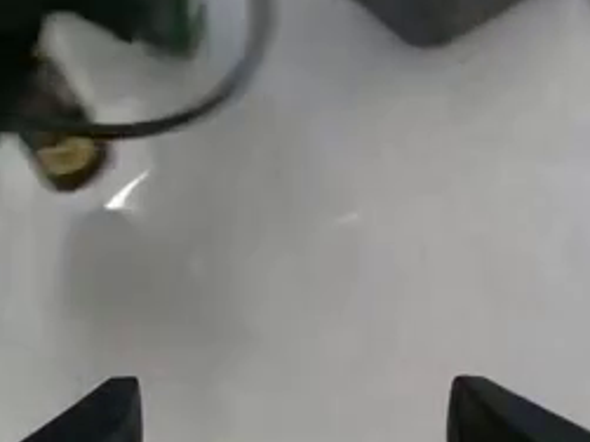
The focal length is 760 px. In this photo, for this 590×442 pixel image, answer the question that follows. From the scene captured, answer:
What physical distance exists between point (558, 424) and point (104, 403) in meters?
0.05

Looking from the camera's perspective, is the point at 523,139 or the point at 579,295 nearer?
the point at 579,295

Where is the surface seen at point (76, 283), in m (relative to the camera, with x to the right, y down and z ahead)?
(-0.141, 0.040, 0.482)

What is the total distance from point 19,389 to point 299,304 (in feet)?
0.58

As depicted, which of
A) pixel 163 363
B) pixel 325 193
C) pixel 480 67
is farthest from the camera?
pixel 480 67

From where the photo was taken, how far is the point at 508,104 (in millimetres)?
561

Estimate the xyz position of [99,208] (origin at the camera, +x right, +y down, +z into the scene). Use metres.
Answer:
(-0.133, -0.009, 0.516)

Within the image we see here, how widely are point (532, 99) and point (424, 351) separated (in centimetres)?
21.7

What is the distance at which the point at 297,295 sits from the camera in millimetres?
475

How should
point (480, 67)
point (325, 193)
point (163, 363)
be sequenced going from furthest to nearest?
1. point (480, 67)
2. point (325, 193)
3. point (163, 363)

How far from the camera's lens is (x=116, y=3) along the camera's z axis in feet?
1.18

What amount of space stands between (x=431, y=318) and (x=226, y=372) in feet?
0.42

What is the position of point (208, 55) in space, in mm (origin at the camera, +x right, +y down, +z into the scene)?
(-68, -126, 596)

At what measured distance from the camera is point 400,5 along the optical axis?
582mm

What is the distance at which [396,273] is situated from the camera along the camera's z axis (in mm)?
483

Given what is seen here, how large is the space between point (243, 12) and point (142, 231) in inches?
8.50

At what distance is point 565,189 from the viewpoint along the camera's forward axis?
51.8 centimetres

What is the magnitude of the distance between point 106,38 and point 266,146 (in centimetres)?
17.2

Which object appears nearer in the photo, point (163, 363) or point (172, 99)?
point (163, 363)

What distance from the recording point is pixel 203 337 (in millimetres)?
459

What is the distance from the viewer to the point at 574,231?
0.50 metres

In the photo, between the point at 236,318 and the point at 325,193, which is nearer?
the point at 236,318

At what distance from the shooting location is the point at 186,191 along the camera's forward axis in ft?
1.71
